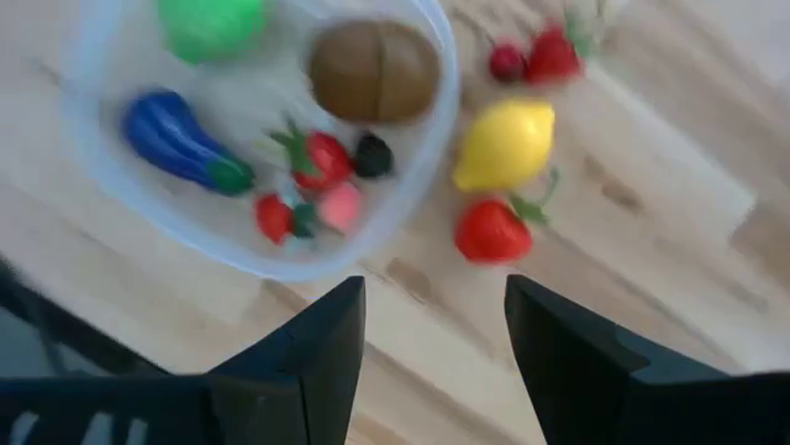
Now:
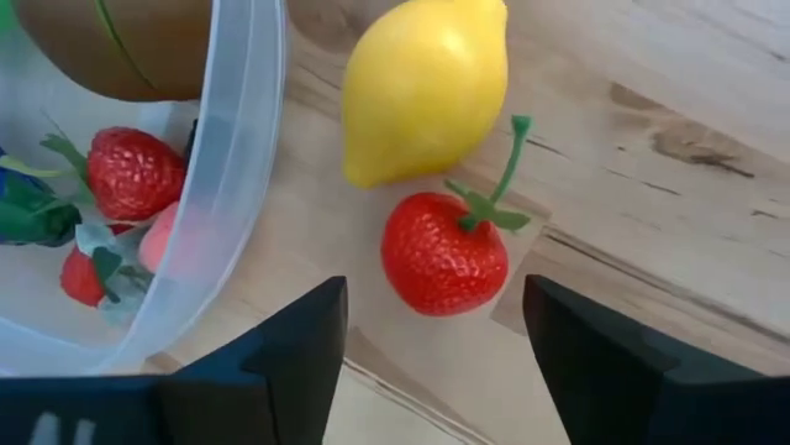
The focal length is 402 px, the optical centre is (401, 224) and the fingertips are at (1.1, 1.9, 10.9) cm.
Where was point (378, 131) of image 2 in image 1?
[483, 162]
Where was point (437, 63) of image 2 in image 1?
[523, 138]
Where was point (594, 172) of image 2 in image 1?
[571, 199]
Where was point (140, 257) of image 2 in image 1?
[324, 211]
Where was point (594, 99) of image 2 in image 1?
[578, 162]
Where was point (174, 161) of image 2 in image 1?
[348, 158]
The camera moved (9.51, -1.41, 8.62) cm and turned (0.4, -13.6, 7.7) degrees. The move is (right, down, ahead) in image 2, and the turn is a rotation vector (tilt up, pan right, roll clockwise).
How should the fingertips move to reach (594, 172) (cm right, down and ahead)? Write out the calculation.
Match in image 1: (571, 199)
Lens distortion: small
Corrected for the turn = (571, 199) rotated by (-0.4, 13.6, -7.7) degrees = (692, 166)
Disparity in x = 692 - 594 = 98 px
Pixels from centre = 692 - 401 = 291 px
Depth = (focal length * move right - pixels from centre * move ahead) / disparity = (402 * 9.51 - 291 * 8.62) / 98 = (3823.02 - 2508.42) / 98 = 1314.6 / 98 = 13.4 cm
Right of the camera = (x - centre x) * depth / focal length = (594 - 401) * 13.4 / 402 = 6.4 cm
Down from the camera = (y - centre y) * depth / focal length = (172 - 224) * 13.4 / 402 = -1.7 cm
From the fingertips = (right, down, depth) - fingertips = (6.4, -1.7, 13.4) - (1.1, 1.9, 10.9) = (5.3, -3.6, 2.5) cm
Is that point where the fingertips would close? no
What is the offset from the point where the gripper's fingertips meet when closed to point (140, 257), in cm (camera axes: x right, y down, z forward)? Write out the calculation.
Match in image 1: (324, 211)
Lens distortion: small
Corrected for the turn = (324, 211) rotated by (-0.4, 13.6, -7.7) degrees = (419, 218)
Disparity in x = 419 - 140 = 279 px
Pixels from centre = 419 - 401 = 18 px
Depth = (focal length * move right - pixels from centre * move ahead) / disparity = (402 * 9.51 - 18 * 8.62) / 279 = (3823.02 - 155.16) / 279 = 3667.86 / 279 = 13.1 cm
Right of the camera = (x - centre x) * depth / focal length = (140 - 401) * 13.1 / 402 = -8.5 cm
Down from the camera = (y - centre y) * depth / focal length = (257 - 224) * 13.1 / 402 = 1.1 cm
From the fingertips = (right, down, depth) - fingertips = (-8.5, 1.1, 13.1) - (1.1, 1.9, 10.9) = (-9.6, -0.8, 2.2) cm
Is that point where the fingertips would close? no
